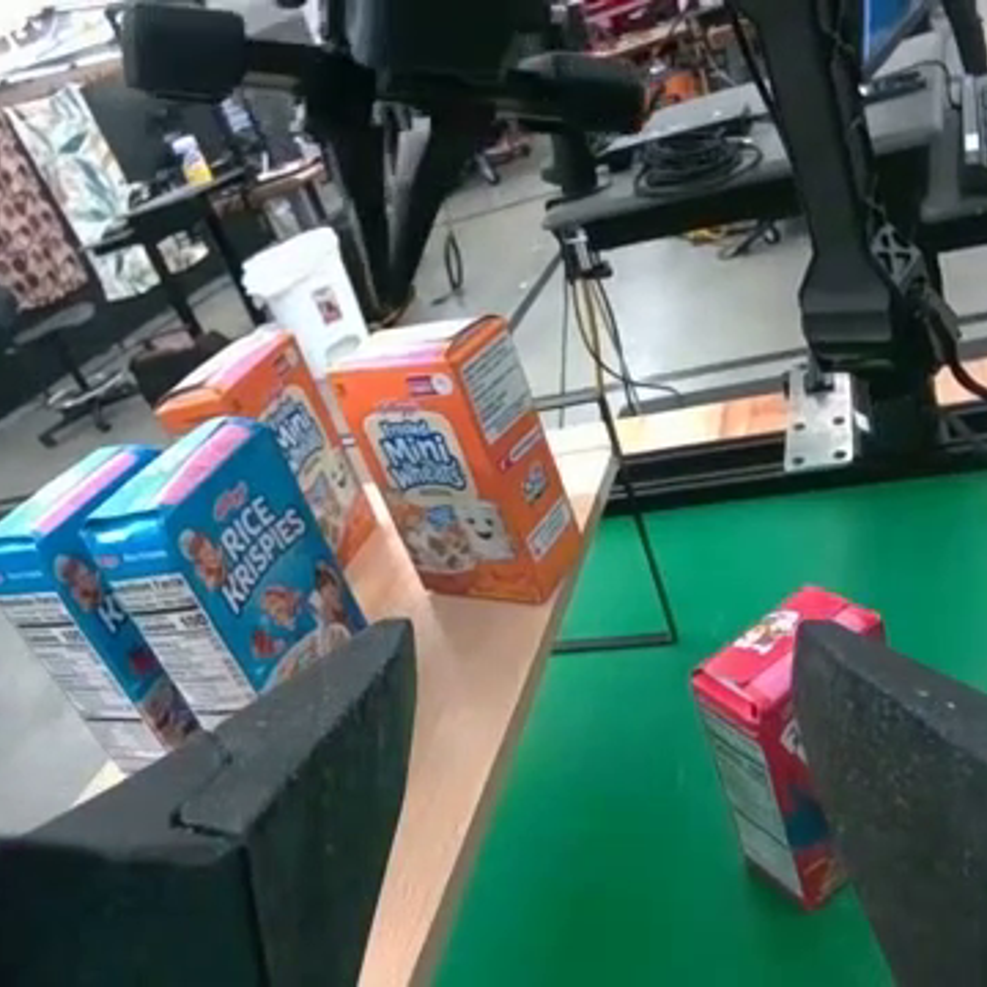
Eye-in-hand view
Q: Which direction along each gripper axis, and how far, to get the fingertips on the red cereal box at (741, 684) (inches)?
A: Move the gripper 2.9 in to the right, 5.1 in down and 8.1 in forward.
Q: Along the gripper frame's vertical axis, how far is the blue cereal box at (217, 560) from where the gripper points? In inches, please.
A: It's 2.9 in down in the gripper's frame.
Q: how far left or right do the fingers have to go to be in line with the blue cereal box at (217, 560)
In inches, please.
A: I'd say 4.8 in to the left.
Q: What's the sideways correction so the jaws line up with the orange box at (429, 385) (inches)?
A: 2.0 in to the left.
